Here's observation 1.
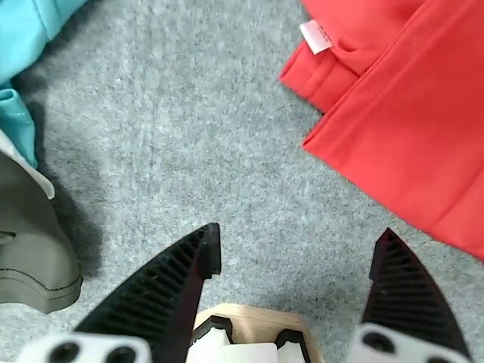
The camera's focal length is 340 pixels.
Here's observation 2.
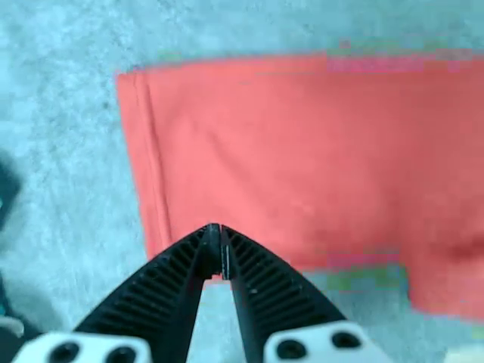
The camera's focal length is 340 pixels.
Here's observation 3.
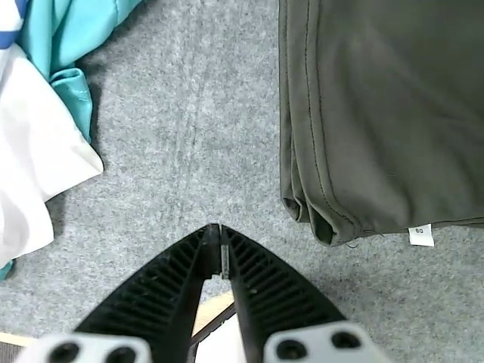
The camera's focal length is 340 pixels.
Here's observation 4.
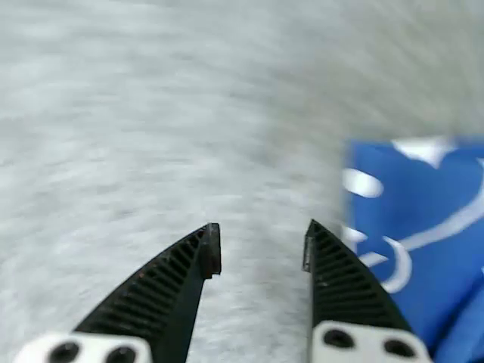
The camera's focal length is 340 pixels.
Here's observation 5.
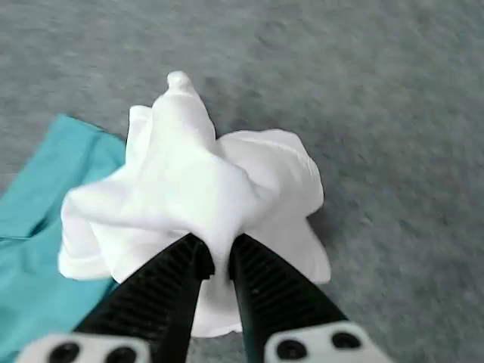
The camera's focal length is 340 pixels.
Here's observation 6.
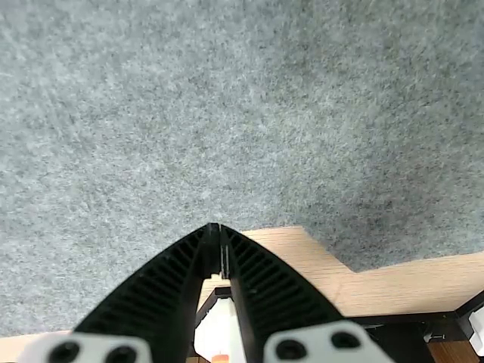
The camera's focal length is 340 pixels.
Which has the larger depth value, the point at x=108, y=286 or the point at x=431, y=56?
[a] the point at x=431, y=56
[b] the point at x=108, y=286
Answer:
b
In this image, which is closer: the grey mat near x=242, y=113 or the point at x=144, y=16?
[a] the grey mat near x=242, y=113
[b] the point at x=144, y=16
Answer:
b
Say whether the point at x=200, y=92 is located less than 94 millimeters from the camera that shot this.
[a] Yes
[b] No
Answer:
b
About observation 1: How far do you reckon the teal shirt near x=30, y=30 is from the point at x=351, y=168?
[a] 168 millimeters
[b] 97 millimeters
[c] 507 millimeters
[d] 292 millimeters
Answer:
a
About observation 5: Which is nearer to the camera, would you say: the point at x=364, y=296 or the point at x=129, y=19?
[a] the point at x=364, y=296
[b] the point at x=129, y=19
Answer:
a
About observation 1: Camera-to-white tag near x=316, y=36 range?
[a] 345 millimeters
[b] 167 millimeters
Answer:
b
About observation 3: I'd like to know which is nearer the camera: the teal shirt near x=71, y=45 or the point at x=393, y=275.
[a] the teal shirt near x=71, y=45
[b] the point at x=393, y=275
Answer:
a
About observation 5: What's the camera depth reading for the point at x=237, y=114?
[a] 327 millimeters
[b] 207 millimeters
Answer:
a
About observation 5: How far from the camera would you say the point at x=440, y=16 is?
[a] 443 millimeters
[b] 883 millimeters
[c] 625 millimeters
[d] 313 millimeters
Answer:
d
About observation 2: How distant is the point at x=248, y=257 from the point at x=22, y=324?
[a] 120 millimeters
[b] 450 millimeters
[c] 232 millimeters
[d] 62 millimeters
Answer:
c
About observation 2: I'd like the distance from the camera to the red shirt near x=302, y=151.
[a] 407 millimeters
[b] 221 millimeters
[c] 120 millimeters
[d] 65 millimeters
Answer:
b
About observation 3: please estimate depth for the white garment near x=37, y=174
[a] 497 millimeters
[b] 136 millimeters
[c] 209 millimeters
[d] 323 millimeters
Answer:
c
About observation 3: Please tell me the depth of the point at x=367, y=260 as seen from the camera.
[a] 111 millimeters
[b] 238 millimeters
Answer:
b
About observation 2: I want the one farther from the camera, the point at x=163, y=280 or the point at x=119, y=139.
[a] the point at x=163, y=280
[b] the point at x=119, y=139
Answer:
b
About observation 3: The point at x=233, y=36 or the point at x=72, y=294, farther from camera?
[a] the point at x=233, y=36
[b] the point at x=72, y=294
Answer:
b
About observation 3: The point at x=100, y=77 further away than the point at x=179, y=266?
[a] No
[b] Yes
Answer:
b
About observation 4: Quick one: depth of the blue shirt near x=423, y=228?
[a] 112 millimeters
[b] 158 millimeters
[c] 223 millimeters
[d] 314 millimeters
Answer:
b
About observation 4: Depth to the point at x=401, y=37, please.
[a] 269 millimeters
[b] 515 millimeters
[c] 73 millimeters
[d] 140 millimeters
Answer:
d
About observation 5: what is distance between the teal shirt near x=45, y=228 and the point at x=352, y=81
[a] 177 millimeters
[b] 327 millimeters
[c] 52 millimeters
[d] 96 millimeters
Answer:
b
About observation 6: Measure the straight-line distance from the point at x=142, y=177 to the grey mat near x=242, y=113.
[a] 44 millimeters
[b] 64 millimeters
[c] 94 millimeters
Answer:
c
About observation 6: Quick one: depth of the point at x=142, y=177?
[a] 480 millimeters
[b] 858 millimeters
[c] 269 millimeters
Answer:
c
